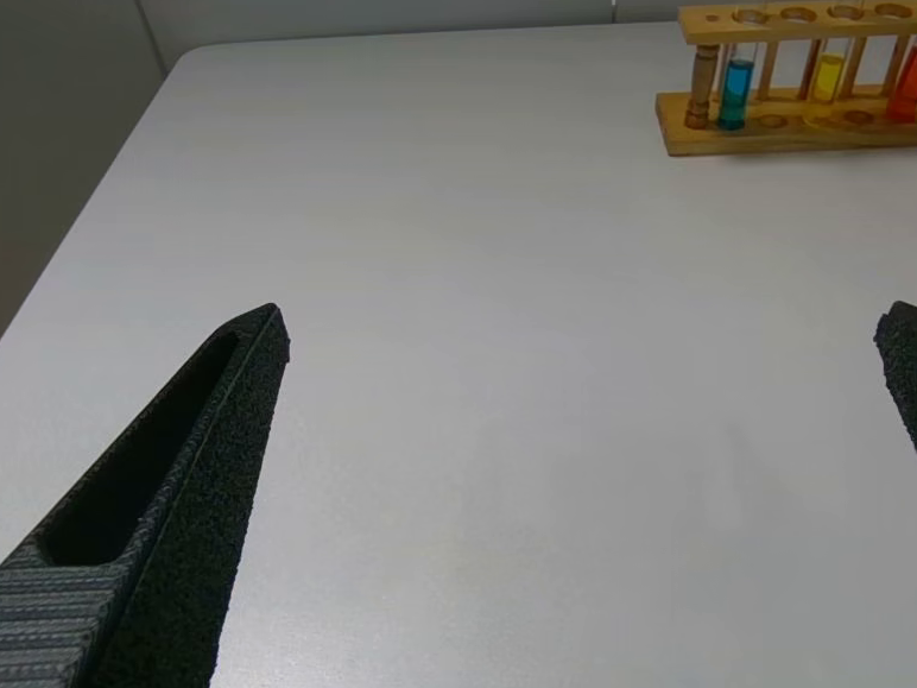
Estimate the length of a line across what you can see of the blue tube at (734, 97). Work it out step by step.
Physical size ≈ 4.5 cm
Opposite edges: (729, 130), (741, 58)
Apparent size = √((741 − 729)² + (130 − 58)²) = 73 px
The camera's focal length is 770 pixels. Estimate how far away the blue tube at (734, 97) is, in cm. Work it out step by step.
Depth = focal length × physical size ÷ apparent size = 770 × 4.5 ÷ 73 = 47.5 cm
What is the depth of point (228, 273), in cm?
44.3
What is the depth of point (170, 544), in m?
0.08
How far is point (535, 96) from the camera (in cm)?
57.1
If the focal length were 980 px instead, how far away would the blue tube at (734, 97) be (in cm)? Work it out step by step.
Depth = focal length × physical size ÷ apparent size = 980 × 4.5 ÷ 73 = 60.4 cm
